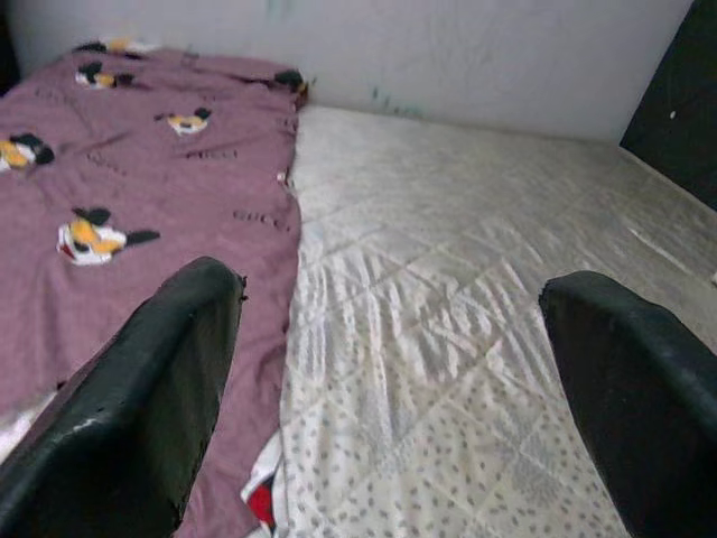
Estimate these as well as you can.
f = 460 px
If I'm looking through this camera, how far away is the point at [543, 187]?
(A) 2.349 m
(B) 0.527 m
(C) 4.960 m
(D) 1.112 m
D
If I'm looking through this camera, how far away is the point at [264, 84]?
(A) 1.178 m
(B) 2.256 m
(C) 0.615 m
A
Estimate the distance from the camera to the point at [354, 189].
(A) 3.898 m
(B) 2.413 m
(C) 1.494 m
(D) 0.925 m
D
Tell me the distance from the camera to the point at [654, 207].
(A) 0.311 m
(B) 1.134 m
(C) 0.594 m
B
